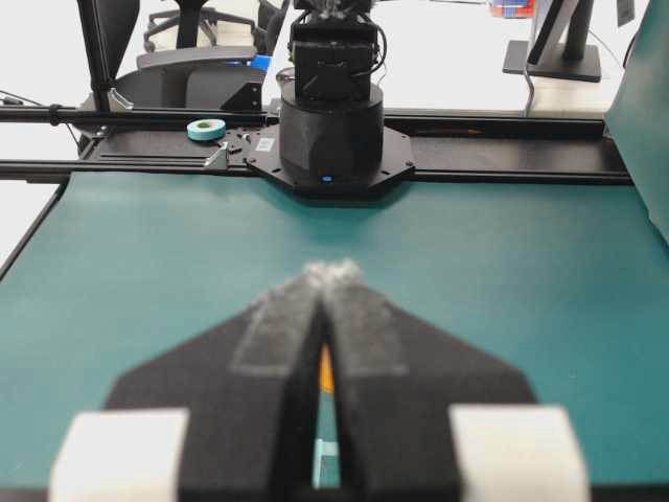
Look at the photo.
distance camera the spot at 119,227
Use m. 0.713 m
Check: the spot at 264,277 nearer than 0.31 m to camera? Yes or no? No
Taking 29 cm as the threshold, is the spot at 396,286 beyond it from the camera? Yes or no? Yes
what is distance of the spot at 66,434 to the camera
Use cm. 48.0 cm
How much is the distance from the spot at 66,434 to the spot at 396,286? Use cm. 31.3 cm
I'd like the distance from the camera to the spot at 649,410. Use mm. 513 mm
